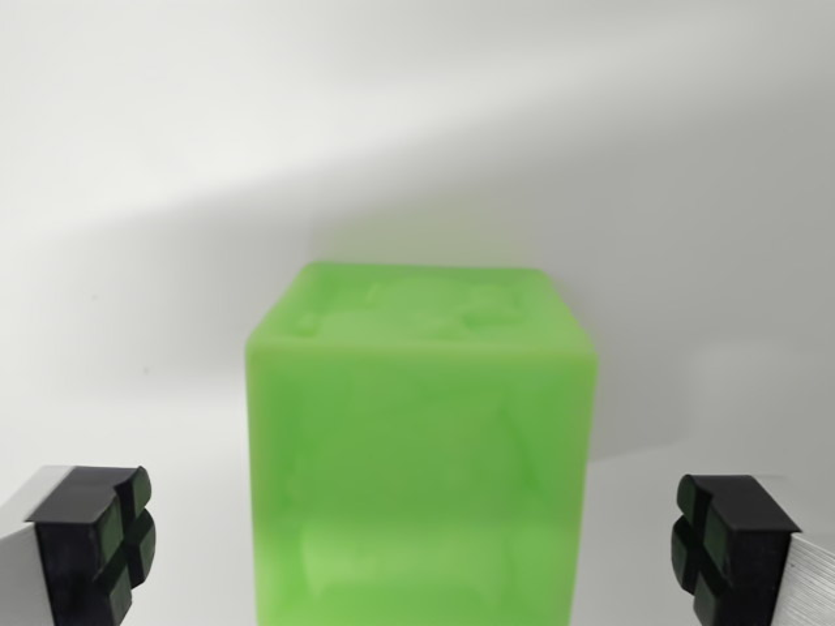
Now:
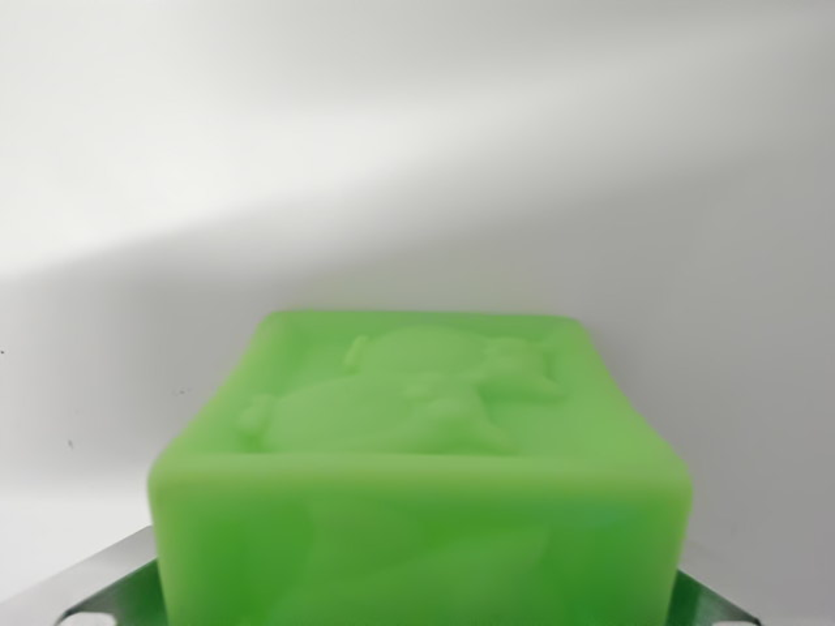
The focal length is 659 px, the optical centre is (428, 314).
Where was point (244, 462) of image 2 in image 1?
[301, 346]
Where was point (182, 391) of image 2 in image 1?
[234, 328]
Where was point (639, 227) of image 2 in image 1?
[586, 199]
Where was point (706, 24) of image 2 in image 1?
[632, 45]
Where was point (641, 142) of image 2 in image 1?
[585, 134]
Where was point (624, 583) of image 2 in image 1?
[557, 433]
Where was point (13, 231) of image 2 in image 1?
[108, 202]
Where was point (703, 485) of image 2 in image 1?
[640, 403]
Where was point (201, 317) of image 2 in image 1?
[250, 270]
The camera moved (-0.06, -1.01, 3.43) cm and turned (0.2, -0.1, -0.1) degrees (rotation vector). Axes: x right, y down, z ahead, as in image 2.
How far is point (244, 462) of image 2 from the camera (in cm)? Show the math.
Same point in image 1: (301, 346)
Lens distortion: small
Corrected for the turn = (301, 346) rotated by (-0.2, 0.1, 0.1) degrees = (302, 348)
Parallax in y = 348 - 462 = -114 px
Pixels from centre = 348 - 314 = 34 px
Depth = (focal length · move down - pixels from centre · move ahead) / parallax = (659 · (-1.01) - 34 · 3.43) / (-114) = (-665.59 - 116.62) / (-114) = -782.21 / (-114) = 6.9 cm
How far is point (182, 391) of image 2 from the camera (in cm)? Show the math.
Same point in image 1: (234, 328)
Lens distortion: small
Corrected for the turn = (234, 328) rotated by (-0.2, 0.1, 0.1) degrees = (235, 330)
Parallax in y = 330 - 391 = -61 px
Pixels from centre = 330 - 314 = 16 px
Depth = (focal length · move down - pixels from centre · move ahead) / parallax = (659 · (-1.01) - 16 · 3.43) / (-61) = (-665.59 - 54.88) / (-61) = -720.47 / (-61) = 11.8 cm
